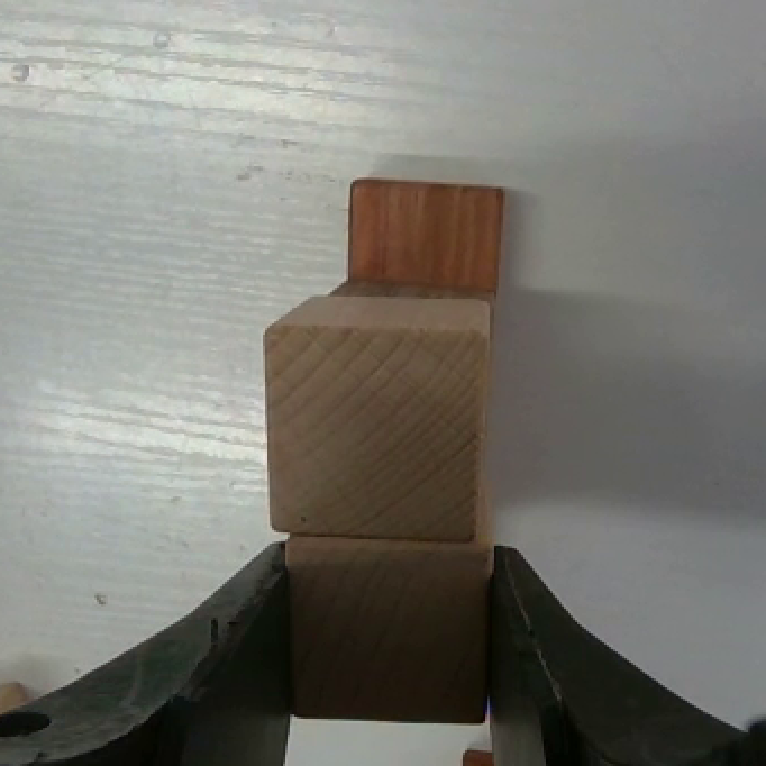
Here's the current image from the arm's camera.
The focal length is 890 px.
**If the picture loses rows of pixels from its top, does the paler cube at (378, 421) outlast the reddish block at (427, 230)?
A) yes B) no**
A

**If a banner gradually covered the image from the top down, which of the reddish block at (427, 230) or the tan block at (387, 632) would be hidden first?
A) the tan block B) the reddish block**
B

